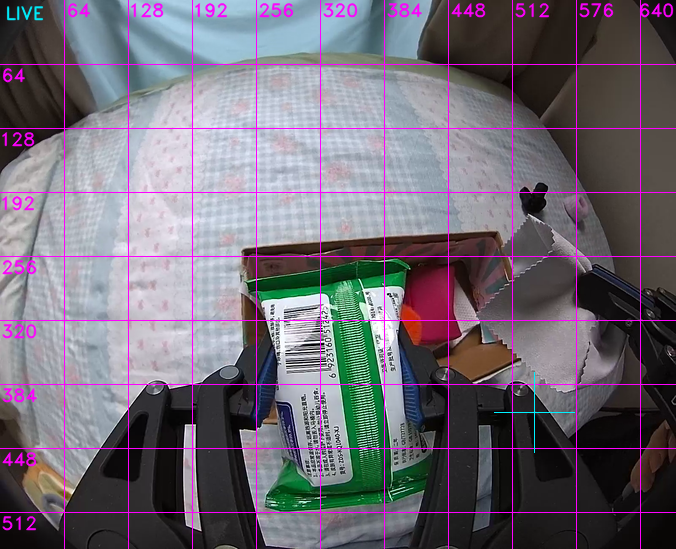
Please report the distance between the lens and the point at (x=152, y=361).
about 26.4 centimetres
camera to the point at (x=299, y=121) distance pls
about 42.6 centimetres
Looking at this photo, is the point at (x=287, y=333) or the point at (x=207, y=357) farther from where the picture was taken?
the point at (x=207, y=357)
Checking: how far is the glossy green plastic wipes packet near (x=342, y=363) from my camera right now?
about 9.0 centimetres
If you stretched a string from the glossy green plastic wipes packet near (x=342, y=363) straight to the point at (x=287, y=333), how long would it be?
about 2.5 centimetres
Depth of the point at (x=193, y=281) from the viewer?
about 31.4 centimetres
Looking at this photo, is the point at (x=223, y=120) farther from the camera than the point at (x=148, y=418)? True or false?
true
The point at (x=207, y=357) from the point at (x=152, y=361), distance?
about 8.7 centimetres
